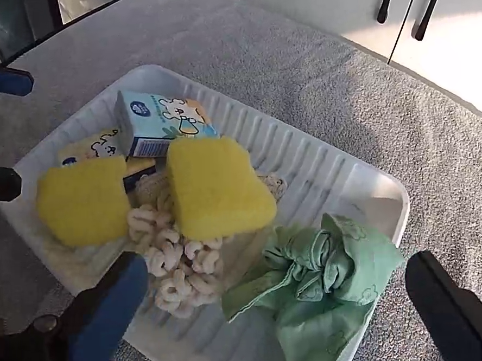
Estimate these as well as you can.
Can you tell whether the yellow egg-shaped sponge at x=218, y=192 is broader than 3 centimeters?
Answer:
yep
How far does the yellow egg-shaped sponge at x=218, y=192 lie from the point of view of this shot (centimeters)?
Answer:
Estimated at 19 centimeters.
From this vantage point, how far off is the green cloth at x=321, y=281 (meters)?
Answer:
Around 0.18 meters.
